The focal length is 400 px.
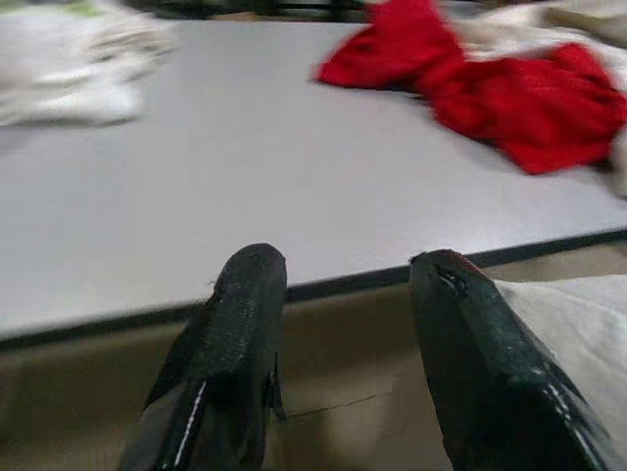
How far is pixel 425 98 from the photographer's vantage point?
46.4 cm

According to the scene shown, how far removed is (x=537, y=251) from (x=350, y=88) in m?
0.30

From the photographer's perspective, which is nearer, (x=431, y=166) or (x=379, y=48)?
(x=431, y=166)

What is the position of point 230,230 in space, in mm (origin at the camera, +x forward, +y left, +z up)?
(245, 53, 3)

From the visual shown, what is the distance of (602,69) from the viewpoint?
38.2 centimetres

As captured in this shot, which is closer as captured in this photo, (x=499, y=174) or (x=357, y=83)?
(x=499, y=174)

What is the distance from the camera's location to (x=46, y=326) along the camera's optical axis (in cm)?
18.6

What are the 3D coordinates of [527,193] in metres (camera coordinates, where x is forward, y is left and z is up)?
(0.304, -0.161, 0.032)

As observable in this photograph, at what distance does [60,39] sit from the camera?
439 mm

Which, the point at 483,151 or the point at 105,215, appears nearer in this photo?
the point at 105,215

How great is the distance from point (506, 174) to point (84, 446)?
939 mm

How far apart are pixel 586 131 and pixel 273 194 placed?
0.947 ft

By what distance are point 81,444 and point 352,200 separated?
875 mm

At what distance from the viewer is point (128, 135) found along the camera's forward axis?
32.7 centimetres

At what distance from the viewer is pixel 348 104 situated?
1.403ft

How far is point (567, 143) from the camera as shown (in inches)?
14.08

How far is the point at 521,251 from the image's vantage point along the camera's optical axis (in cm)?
25.8

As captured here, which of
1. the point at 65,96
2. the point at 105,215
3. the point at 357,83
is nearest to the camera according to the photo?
the point at 105,215

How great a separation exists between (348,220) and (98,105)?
25.4 centimetres

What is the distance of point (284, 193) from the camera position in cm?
27.9

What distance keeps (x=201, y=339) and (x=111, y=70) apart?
17.71 inches

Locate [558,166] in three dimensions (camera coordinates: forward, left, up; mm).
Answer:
(341, -208, 59)

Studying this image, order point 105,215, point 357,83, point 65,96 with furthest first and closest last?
point 357,83 > point 65,96 > point 105,215
